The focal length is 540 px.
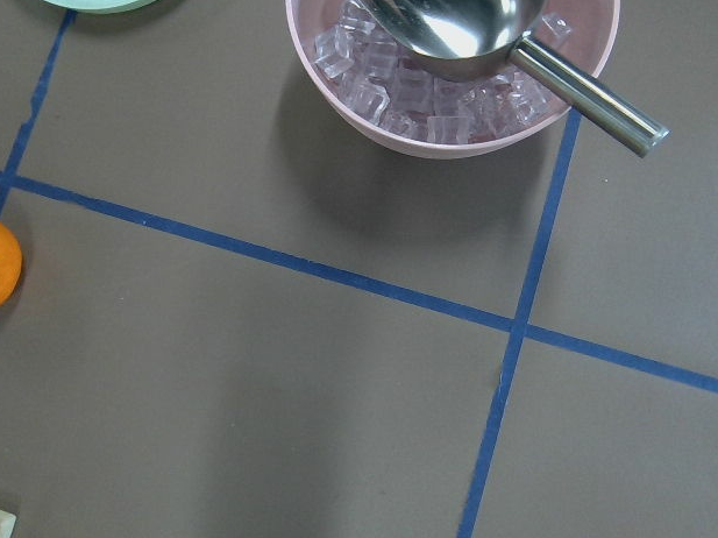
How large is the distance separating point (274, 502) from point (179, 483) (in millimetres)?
69

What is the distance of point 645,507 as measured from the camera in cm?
37.8

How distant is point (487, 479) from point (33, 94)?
0.448 meters

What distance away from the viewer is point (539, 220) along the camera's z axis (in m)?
0.402

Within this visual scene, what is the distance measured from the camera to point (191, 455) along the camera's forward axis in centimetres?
38.5

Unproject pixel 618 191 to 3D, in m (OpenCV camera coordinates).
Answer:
(0.195, -0.058, 0.404)

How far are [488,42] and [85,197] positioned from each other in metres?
0.308

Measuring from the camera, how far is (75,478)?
1.261 feet

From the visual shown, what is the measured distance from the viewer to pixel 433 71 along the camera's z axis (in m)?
0.328

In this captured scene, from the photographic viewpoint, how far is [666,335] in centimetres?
39.1

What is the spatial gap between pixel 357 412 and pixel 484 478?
3.95 inches

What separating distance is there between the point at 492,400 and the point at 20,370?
0.345 m

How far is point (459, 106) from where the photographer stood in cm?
35.4

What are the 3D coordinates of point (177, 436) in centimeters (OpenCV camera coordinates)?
(-13.1, 12.0, 38.7)

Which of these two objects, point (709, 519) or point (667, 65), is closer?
point (709, 519)

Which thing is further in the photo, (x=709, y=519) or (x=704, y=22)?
(x=704, y=22)

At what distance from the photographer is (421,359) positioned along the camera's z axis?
39.1cm

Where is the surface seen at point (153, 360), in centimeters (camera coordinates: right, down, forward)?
(-15.1, 6.7, 39.3)

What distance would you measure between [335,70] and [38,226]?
0.826 ft

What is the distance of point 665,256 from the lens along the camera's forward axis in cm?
39.8
